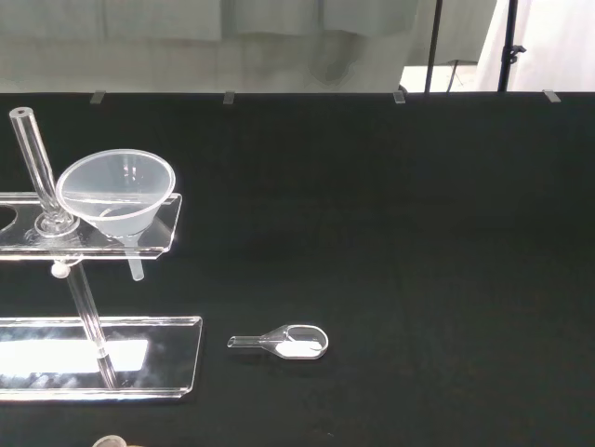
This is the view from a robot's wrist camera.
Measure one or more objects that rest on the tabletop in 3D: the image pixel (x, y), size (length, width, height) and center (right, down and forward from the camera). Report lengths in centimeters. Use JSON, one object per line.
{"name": "clear plastic scoop", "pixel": [287, 342], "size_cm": [10.4, 2.9, 1.8], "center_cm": [-2.1, 12.7, 60.2]}

